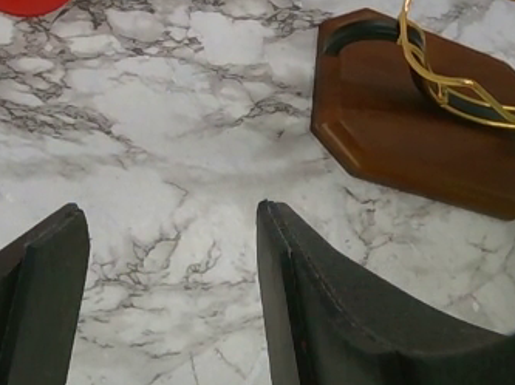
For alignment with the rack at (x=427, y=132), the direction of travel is right.
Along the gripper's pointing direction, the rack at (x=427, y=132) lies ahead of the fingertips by 0.21 meters.
